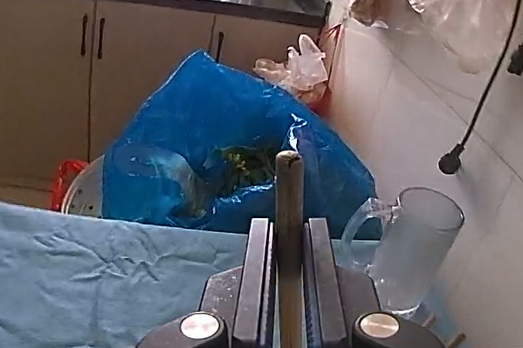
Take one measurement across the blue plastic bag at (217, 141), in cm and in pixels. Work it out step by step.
Real span: about 40.6 cm
Opposite edges: (123, 132), (355, 155)
Apparent span = sqrt((355 - 123)^2 + (155 - 132)^2) = 233 px
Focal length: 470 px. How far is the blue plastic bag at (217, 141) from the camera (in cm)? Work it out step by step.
Depth = focal length * real span / apparent span = 470 * 40.6 / 233 = 81.9 cm
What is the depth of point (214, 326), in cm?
7.7
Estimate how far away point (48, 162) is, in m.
1.50
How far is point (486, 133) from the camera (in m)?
0.69
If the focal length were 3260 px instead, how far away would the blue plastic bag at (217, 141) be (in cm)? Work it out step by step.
Depth = focal length * real span / apparent span = 3260 * 40.6 / 233 = 568.1 cm
